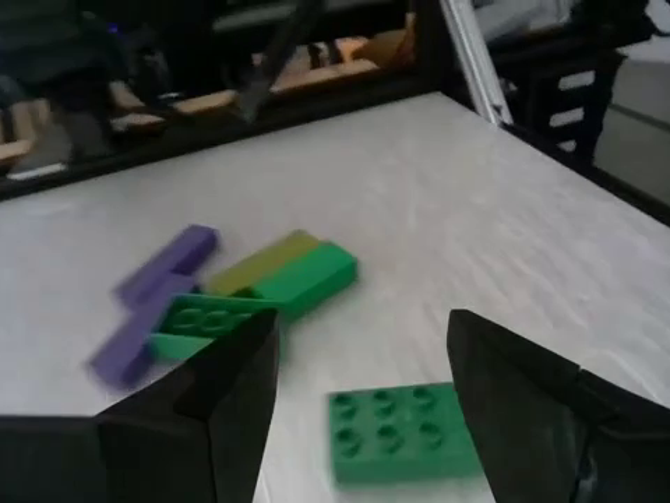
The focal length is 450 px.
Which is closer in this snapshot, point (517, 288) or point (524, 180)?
point (517, 288)

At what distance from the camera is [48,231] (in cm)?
36.9

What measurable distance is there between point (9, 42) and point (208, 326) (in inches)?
11.97

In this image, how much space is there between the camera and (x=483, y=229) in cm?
30.8

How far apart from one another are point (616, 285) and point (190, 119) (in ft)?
1.341

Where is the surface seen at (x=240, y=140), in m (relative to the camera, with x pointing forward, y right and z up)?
(0.467, -0.099, 0.116)

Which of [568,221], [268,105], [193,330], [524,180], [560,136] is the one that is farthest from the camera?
[560,136]

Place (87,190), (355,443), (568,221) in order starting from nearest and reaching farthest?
(355,443)
(568,221)
(87,190)

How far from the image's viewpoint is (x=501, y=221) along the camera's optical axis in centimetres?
31.3

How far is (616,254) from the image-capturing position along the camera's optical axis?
10.80 inches

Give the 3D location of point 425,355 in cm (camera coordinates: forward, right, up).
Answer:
(23.1, 4.5, -5.3)

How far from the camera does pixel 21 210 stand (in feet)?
1.324

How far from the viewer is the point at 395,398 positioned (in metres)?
0.189

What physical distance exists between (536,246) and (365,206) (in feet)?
0.401

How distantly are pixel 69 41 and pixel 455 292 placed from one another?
364mm

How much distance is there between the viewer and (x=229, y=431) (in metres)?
0.068

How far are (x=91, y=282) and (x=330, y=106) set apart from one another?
29.7 centimetres

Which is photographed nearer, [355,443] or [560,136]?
[355,443]

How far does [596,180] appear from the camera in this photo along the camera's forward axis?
0.338 metres

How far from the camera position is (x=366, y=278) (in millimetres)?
281

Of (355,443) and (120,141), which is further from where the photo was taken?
(120,141)

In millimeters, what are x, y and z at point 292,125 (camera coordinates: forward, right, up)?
(477, -46, 134)

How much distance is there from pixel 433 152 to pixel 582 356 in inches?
8.95
